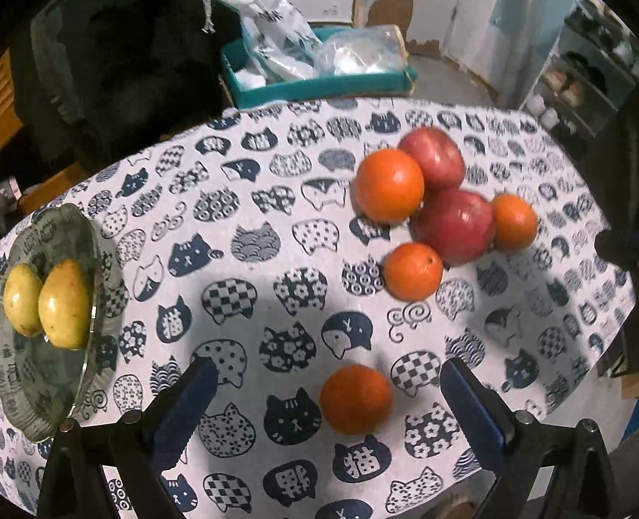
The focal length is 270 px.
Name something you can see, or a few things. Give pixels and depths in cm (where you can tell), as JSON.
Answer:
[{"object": "teal box", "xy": [329, 86], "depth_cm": 40.1}, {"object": "glass plate", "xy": [86, 230]}, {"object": "cat-print cloth", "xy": [250, 256], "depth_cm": 20.9}, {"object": "lone orange", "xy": [356, 400], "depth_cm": 13.5}]

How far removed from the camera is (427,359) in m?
0.19

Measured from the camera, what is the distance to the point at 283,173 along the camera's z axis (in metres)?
0.26

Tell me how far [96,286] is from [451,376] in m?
0.23

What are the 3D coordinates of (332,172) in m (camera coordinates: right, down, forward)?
(0.013, -0.088, 0.265)

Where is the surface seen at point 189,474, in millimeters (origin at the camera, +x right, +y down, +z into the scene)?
(-97, 152, 133)

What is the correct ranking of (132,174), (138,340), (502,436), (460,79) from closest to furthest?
(502,436)
(138,340)
(132,174)
(460,79)

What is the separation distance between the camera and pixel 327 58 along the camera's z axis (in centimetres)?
41.4

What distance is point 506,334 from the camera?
0.636 feet

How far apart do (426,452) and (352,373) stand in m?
0.08

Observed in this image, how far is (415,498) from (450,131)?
1.309 ft

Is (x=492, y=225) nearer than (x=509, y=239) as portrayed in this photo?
Yes

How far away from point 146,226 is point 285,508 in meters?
0.26

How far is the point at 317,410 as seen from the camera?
163 millimetres

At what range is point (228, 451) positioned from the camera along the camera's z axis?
135 mm

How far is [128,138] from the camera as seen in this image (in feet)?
1.66

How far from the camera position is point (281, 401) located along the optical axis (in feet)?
0.51

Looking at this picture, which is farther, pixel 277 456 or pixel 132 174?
pixel 132 174
